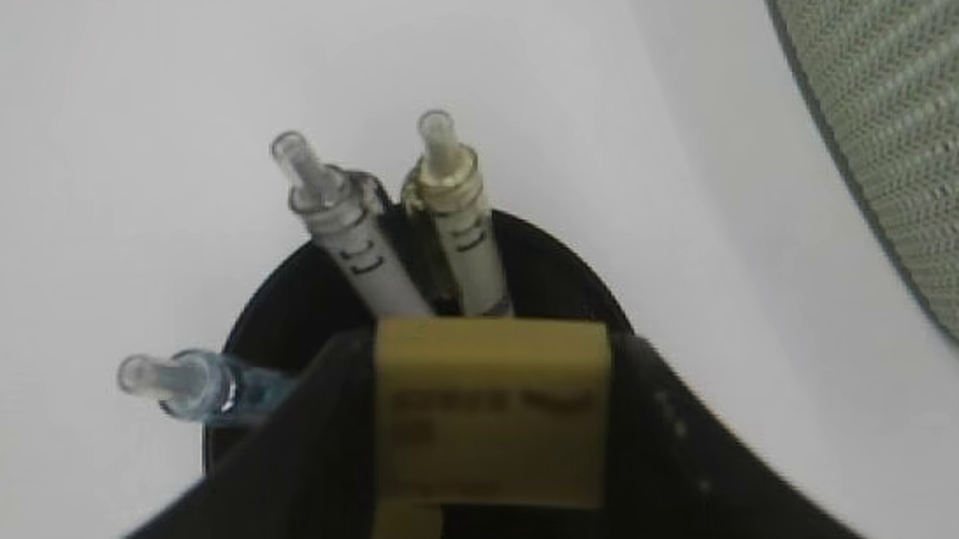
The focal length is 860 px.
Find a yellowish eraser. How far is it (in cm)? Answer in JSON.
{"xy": [490, 431], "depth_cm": 10.7}
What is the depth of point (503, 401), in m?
0.11
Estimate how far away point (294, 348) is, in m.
0.17
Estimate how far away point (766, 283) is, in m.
0.28
